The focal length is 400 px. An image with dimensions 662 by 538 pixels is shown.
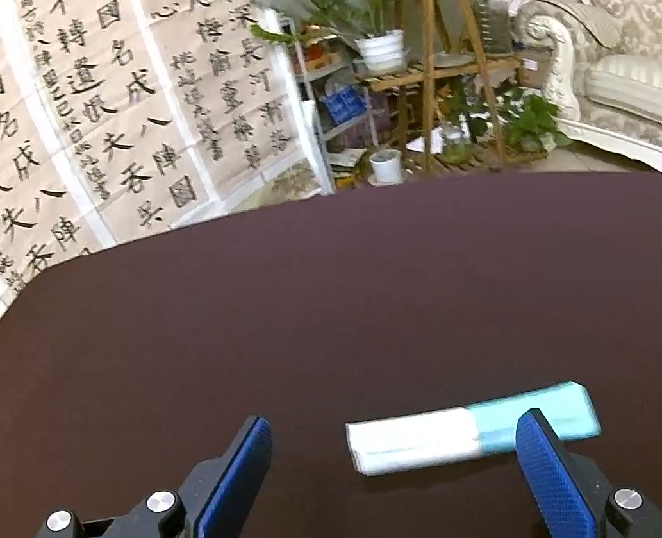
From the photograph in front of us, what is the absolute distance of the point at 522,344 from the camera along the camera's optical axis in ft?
0.512

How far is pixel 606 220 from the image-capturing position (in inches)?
7.95

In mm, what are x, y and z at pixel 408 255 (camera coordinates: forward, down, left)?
(222, -8, -44)

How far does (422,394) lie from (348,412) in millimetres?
32

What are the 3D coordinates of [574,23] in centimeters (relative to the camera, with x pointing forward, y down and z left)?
(109.3, -100.9, -87.4)

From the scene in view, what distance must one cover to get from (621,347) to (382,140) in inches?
62.85

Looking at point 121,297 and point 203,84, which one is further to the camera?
point 203,84

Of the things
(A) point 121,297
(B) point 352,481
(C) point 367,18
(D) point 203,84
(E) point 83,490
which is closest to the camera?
(B) point 352,481

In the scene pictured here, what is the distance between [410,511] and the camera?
117 millimetres

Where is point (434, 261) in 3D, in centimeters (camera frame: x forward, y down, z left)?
(21.2, -0.5, -5.7)

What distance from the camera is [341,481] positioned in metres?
0.133

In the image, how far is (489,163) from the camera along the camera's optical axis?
4.575ft

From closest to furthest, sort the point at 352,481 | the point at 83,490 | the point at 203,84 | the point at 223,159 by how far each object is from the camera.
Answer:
the point at 352,481 < the point at 83,490 < the point at 203,84 < the point at 223,159

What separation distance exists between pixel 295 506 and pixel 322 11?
1.298m

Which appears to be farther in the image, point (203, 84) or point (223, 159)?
point (223, 159)

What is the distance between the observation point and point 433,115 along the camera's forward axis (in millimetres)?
1198

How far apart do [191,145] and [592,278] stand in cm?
95.1

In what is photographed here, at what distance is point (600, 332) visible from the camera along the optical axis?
0.147 metres

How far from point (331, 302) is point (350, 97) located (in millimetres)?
1396

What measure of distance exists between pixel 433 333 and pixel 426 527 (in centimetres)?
8.9

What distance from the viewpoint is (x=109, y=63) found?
0.708 m

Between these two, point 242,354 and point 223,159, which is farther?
point 223,159

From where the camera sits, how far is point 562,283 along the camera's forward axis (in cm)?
17.6
